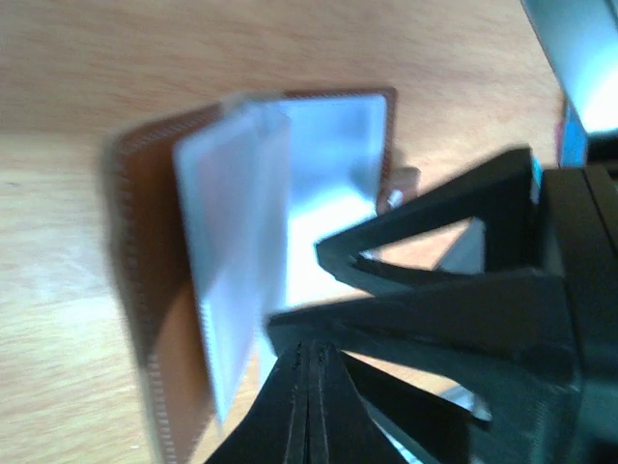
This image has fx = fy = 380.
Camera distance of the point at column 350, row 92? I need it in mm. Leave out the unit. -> 164
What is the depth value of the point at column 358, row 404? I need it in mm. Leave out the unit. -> 64
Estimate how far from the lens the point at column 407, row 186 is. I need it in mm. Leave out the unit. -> 181
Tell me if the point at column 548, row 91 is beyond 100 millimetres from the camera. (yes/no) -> Yes
